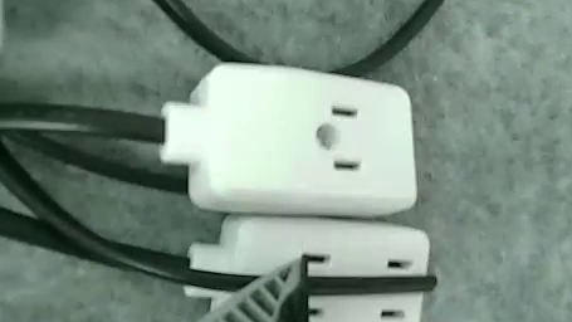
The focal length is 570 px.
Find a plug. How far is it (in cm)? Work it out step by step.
Pixel: (275, 140)
Opposite edges: (166, 136), (413, 142)
Apparent size = sqrt((413 - 166)**2 + (142 - 136)**2) = 247 px
Actual size ~ 5.3 cm
Distance = focal length * actual size / apparent size = 570 * 5.3 / 247 = 12.2 cm
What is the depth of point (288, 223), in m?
0.123
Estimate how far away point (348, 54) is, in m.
0.144
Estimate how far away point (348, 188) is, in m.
0.119
